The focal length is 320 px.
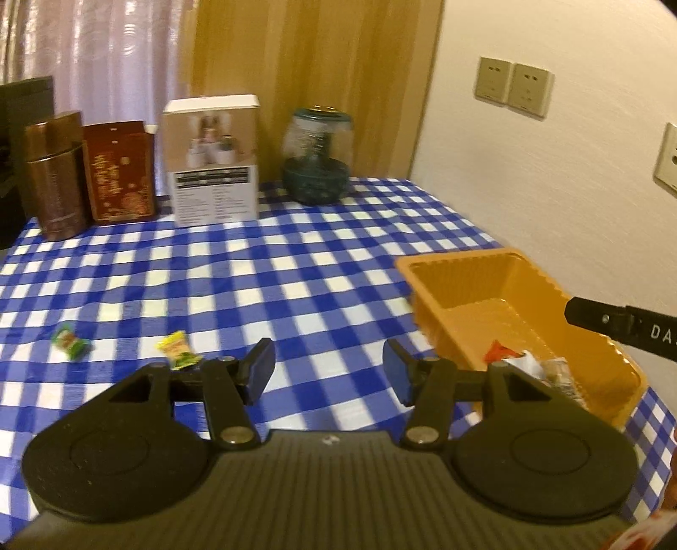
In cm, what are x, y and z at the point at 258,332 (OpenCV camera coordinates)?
(-7.1, 6.5, 30.6)

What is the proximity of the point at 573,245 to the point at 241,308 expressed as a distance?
495mm

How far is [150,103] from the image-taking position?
1.039 m

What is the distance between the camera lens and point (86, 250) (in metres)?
0.363

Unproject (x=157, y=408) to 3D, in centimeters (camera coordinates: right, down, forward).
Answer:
(-4.3, 3.5, 6.5)

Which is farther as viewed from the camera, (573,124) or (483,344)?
(573,124)

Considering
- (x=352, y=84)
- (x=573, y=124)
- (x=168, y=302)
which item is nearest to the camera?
(x=168, y=302)

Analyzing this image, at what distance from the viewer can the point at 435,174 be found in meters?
0.668

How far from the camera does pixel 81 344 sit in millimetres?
234

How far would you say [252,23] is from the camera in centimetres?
41.4

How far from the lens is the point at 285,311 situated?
335mm

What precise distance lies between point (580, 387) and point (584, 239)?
235mm

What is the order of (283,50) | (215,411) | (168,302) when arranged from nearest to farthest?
(215,411) → (168,302) → (283,50)

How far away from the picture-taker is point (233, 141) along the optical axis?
0.403 m

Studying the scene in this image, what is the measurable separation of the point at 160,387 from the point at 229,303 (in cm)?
26.8

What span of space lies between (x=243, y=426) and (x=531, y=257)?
55.7 centimetres

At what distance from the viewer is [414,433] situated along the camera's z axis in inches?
2.37

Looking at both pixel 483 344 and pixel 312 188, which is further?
pixel 312 188

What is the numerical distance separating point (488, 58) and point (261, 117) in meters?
0.455

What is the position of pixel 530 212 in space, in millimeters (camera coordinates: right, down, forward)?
(350, -95, 461)

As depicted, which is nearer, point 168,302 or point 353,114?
point 168,302

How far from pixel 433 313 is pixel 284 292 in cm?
17.3

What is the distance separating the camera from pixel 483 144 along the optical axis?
0.529 m
